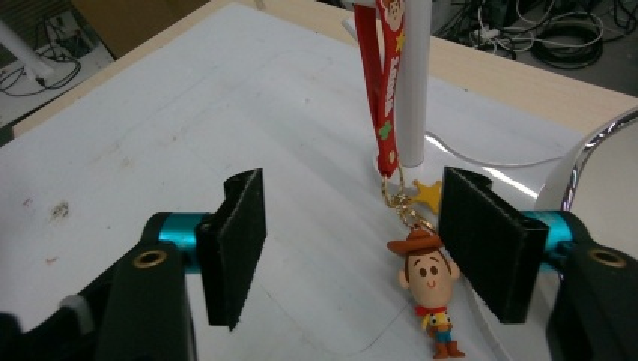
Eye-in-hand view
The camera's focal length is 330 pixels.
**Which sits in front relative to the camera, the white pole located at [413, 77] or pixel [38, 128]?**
The white pole located at [413, 77]

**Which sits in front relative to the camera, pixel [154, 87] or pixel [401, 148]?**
Pixel [401, 148]

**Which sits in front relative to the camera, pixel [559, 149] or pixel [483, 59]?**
Pixel [559, 149]

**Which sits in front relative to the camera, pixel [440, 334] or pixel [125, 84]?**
Pixel [440, 334]

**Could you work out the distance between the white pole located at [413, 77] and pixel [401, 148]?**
0.065 metres

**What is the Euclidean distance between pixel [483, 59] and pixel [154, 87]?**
0.382 metres

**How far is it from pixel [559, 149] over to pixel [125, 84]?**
0.479 metres

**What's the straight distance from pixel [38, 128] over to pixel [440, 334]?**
0.503 metres

